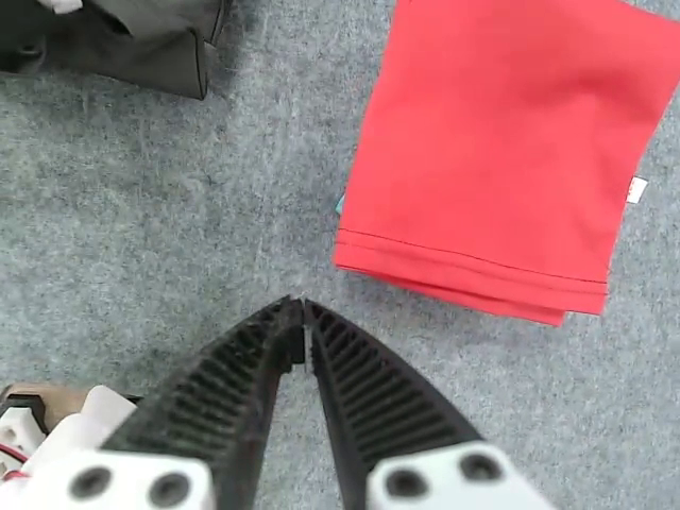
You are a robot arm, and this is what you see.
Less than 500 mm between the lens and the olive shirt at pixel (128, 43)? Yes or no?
yes
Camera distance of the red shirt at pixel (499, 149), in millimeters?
250 mm
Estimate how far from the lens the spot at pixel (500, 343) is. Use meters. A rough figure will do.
0.34 m
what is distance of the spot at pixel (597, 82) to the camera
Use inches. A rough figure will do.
10 in
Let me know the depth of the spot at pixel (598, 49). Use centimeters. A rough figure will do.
24 cm
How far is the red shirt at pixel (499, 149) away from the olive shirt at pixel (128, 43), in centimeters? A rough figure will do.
19 cm
